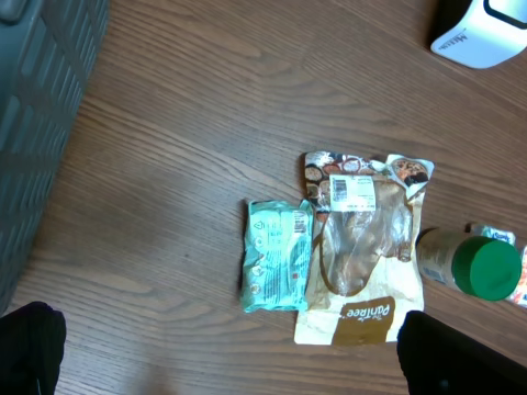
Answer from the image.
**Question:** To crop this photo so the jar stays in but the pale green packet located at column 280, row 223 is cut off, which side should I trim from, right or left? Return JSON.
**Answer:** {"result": "left"}

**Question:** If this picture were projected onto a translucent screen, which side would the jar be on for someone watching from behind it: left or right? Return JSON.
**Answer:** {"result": "left"}

